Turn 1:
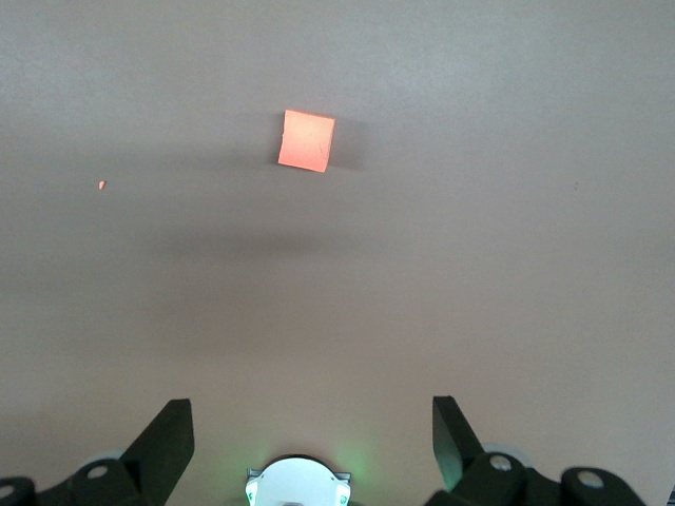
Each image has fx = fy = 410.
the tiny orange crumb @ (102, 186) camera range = 567 mm
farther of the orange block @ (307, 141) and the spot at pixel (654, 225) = the spot at pixel (654, 225)
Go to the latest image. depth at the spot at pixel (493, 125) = 529 mm
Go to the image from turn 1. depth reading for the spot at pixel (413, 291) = 610 mm
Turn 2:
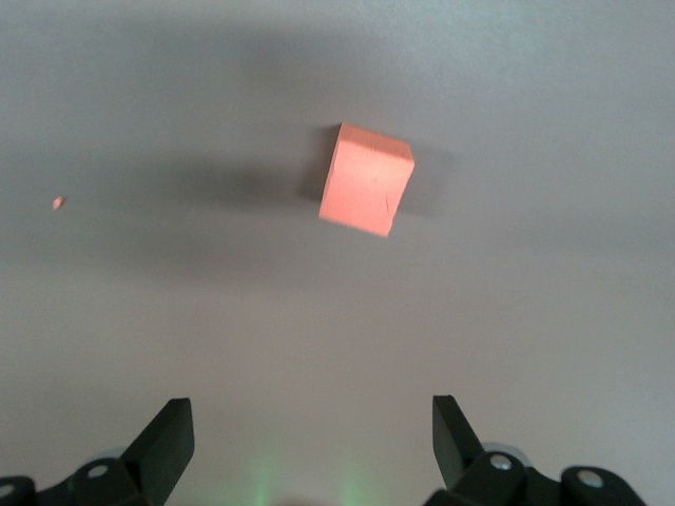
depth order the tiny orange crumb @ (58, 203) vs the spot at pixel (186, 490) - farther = the spot at pixel (186, 490)
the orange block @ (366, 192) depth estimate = 312 mm
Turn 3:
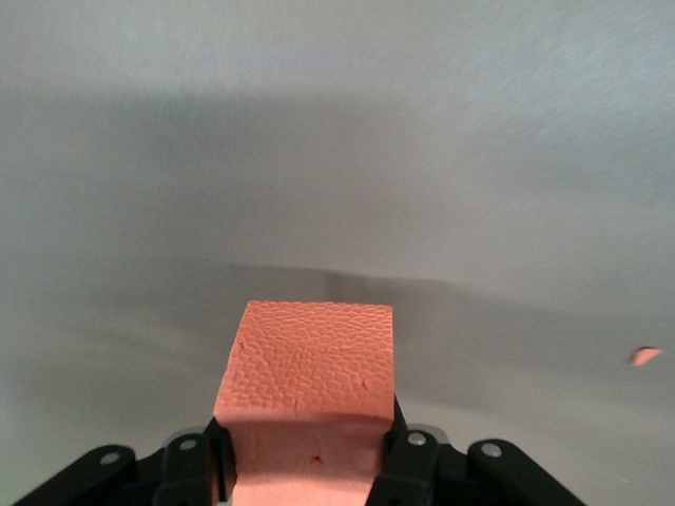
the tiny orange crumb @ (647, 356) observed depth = 209 mm
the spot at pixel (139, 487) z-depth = 104 mm
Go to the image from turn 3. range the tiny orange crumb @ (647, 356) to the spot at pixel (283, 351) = 191 mm
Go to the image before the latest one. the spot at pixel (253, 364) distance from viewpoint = 486 mm
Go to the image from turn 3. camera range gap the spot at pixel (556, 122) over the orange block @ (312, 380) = 46 mm
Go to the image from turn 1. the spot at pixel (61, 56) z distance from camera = 513 mm
